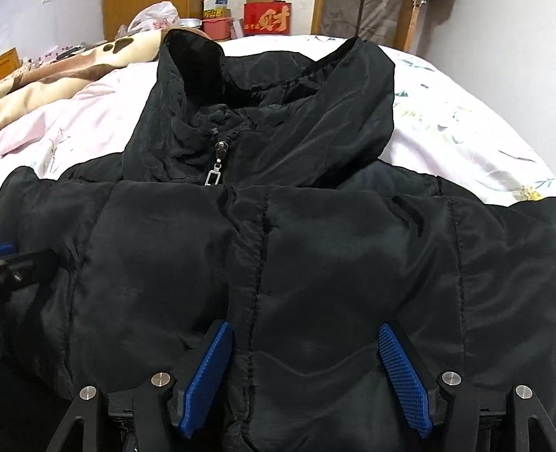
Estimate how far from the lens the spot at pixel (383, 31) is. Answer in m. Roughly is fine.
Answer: about 2.08 m
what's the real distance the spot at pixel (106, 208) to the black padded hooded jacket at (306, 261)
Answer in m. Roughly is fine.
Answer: about 0.14 m
